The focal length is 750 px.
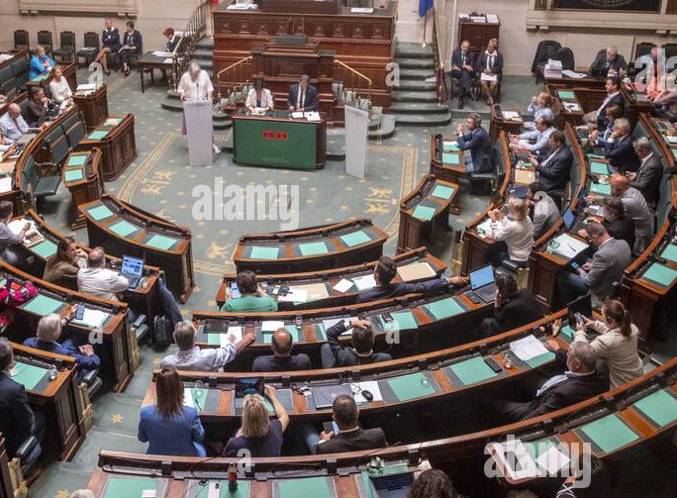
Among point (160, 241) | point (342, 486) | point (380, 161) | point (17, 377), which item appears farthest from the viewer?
point (380, 161)

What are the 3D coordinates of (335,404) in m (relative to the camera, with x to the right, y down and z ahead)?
(-0.04, 1.08, 5.24)

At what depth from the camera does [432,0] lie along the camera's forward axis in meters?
16.7

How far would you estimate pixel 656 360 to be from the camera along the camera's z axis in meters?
7.70

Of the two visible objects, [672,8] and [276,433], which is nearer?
[276,433]

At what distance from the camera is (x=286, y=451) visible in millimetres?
5913

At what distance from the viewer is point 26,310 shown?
7013 millimetres

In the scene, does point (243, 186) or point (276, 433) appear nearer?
point (276, 433)

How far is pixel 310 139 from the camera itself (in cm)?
1260

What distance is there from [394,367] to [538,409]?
1135mm

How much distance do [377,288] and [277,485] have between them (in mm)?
3121

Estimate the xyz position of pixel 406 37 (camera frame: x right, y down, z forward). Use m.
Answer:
(1.46, -4.73, 17.11)

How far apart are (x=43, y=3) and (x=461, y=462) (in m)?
17.6

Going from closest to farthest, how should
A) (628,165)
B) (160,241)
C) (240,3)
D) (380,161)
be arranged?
(160,241) → (628,165) → (380,161) → (240,3)

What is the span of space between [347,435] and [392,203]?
268 inches

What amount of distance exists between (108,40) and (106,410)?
13.1m

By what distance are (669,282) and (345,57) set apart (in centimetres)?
951

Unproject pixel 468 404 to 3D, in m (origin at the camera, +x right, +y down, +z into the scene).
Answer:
(1.02, 1.25, 6.21)

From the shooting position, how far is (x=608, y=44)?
17425mm

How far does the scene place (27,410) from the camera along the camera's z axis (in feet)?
18.1

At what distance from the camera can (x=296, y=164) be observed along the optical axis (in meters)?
12.7

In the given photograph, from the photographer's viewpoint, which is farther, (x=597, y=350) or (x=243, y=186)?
(x=243, y=186)

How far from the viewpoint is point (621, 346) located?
619cm
